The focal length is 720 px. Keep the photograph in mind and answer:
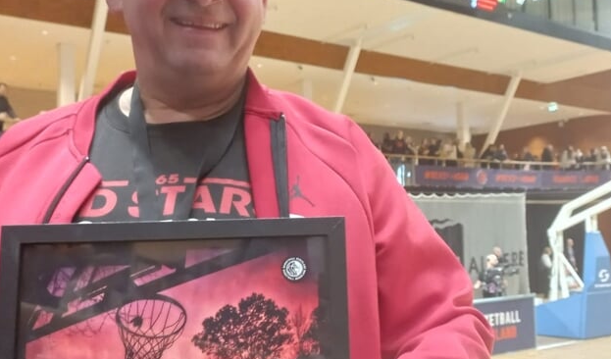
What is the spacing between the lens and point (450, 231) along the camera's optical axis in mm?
15574

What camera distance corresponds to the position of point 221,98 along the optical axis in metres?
1.32

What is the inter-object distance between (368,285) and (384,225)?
0.14 metres

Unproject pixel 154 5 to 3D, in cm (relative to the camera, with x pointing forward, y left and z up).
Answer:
(120, 24, 28)

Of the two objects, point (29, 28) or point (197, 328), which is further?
point (29, 28)

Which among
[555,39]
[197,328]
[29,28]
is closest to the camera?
[197,328]

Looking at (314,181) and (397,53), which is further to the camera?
(397,53)

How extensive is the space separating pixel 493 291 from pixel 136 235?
14.0 m

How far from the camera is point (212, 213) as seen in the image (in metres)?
1.19

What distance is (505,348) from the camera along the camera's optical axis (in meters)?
12.2

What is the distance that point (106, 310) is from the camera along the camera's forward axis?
3.35 feet

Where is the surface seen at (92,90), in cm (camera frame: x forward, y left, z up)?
(1697, 481, 203)

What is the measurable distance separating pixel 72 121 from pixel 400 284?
0.67 m

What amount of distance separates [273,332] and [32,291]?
0.33 meters

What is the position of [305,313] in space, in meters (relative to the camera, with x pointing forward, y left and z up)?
(1.03, 0.00, -0.19)

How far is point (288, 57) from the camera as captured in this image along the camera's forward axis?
19358 millimetres

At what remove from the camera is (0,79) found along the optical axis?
20.5 metres

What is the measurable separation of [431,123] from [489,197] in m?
13.3

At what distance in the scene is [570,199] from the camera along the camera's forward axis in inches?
957

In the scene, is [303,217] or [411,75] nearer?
[303,217]

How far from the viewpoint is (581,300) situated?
13504mm

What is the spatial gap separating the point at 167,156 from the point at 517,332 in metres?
12.1

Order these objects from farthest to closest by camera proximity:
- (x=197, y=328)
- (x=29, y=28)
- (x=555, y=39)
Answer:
(x=555, y=39) → (x=29, y=28) → (x=197, y=328)
